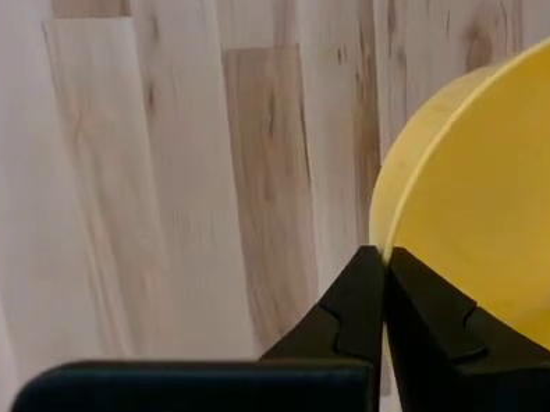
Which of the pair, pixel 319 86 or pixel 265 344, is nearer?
pixel 319 86

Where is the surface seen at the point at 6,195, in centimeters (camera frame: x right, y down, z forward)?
(-14.4, -0.6, 26.8)

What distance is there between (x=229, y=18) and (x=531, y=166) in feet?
0.610

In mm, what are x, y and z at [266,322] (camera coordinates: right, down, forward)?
(-4, 73, 289)

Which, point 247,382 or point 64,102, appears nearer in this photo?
point 247,382

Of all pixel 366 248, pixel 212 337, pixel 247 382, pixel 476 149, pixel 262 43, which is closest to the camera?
pixel 247 382

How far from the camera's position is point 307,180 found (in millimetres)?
273

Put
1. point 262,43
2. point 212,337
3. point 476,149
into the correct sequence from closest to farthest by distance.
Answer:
point 476,149 → point 262,43 → point 212,337

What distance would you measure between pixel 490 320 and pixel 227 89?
0.222 metres

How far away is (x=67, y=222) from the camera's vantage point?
0.892 feet

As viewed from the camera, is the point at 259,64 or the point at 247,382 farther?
the point at 259,64

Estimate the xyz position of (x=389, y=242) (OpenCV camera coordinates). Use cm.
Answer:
(2.5, 0.8, 9.6)

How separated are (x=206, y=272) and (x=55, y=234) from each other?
86 millimetres

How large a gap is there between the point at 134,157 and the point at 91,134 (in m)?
0.025

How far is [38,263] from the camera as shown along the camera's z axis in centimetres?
27.6

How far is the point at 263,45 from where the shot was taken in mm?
258

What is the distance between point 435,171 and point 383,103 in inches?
5.83

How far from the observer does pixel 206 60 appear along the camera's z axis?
258 millimetres

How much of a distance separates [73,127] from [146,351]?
0.138m

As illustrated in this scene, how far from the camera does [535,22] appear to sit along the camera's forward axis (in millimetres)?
260

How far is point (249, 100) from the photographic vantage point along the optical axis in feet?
0.863

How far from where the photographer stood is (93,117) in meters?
0.262

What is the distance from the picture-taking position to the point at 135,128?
26.4 cm
